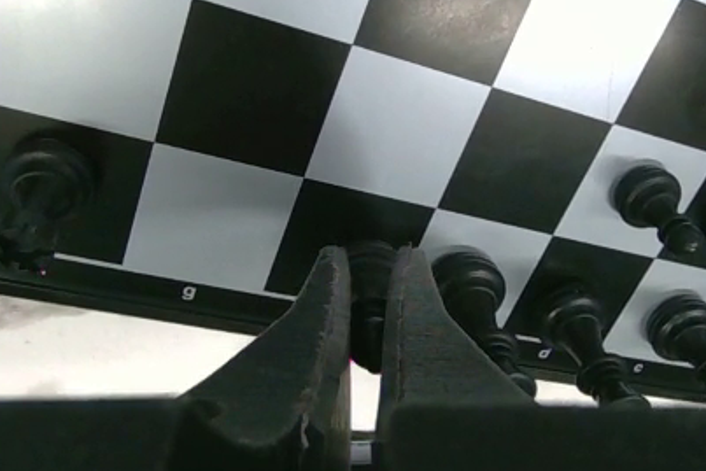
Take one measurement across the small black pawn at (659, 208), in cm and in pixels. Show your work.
True size ≈ 2.5 cm
Edges: (624, 173), (698, 246)
Size in pixels = √((698 − 624)² + (246 − 173)²) = 104 px
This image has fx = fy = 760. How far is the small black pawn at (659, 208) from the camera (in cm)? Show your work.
Depth = focal length × true size / size in pixels = 760 × 2.5 / 104 = 18.3 cm
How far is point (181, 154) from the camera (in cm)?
15.5
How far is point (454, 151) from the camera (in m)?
0.17
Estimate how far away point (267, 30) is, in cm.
14.6
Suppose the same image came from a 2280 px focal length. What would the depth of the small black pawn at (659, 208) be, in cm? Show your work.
Depth = focal length × true size / size in pixels = 2280 × 2.5 / 104 = 54.8 cm
